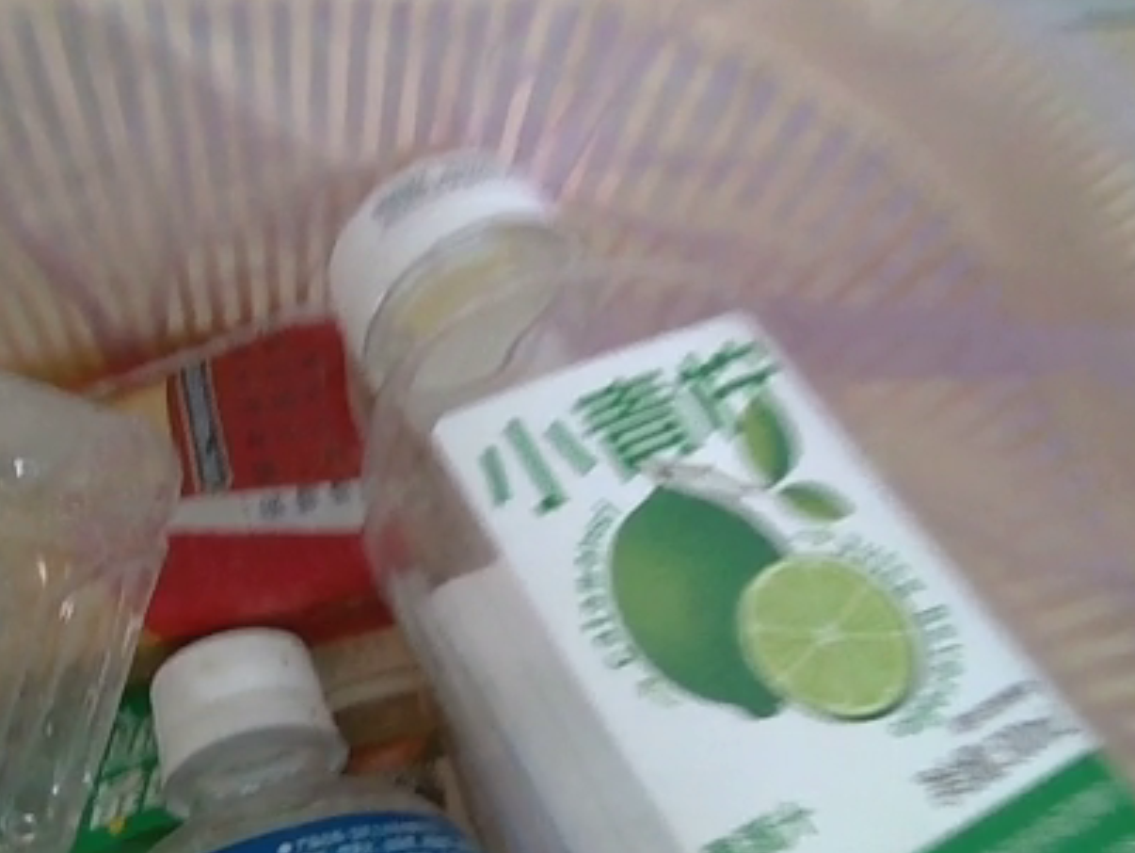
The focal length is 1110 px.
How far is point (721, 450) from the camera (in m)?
0.147
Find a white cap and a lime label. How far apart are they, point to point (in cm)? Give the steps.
White cap: pixel (244, 721), depth: about 18.6 cm
Lime label: pixel (808, 701), depth: about 13.0 cm
Difference across the image: about 8.0 cm
Depth difference = 18.6 - 13.0 = 5.6 cm
Total distance = sqrt(difference across the image^2 + depth difference^2) = sqrt(8.0^2 + 5.6^2) = 9.8 cm
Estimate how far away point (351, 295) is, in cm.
17.0
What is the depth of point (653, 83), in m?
0.160
